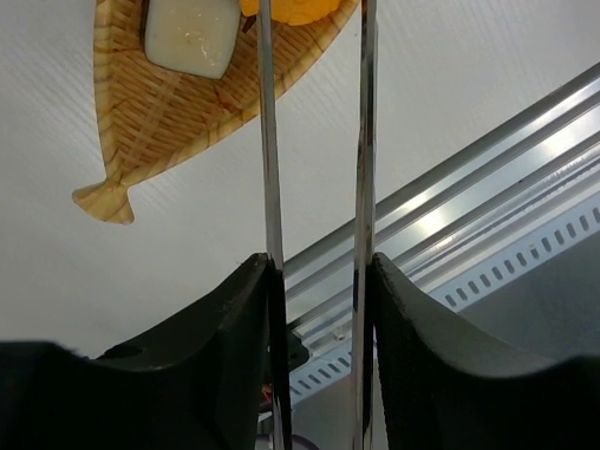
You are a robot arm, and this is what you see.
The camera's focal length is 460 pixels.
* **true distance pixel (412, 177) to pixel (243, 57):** 14.4 centimetres.
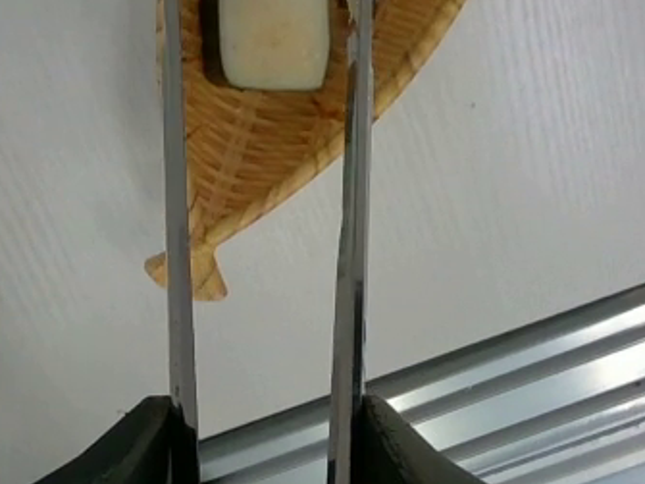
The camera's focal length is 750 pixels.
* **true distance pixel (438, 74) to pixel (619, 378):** 17.9 centimetres.
